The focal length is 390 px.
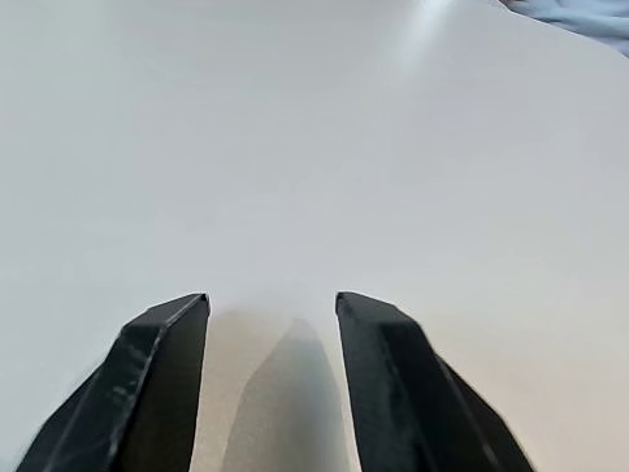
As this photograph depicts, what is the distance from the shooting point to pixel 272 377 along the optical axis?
0.103m

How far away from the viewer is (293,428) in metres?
0.096

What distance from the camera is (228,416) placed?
0.303ft

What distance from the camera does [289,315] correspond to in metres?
0.118

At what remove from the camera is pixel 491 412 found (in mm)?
62

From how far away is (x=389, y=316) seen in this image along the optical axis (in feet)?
0.250

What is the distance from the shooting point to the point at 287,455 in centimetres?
9.1

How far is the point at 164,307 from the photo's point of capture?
0.078 meters

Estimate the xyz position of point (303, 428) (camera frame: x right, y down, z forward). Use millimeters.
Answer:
(-3, 49, 96)

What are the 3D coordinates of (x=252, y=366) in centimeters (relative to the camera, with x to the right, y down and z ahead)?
(-1.7, 3.5, 10.3)

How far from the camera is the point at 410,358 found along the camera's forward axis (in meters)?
0.066

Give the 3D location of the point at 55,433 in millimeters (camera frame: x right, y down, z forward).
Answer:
(-39, 30, 54)
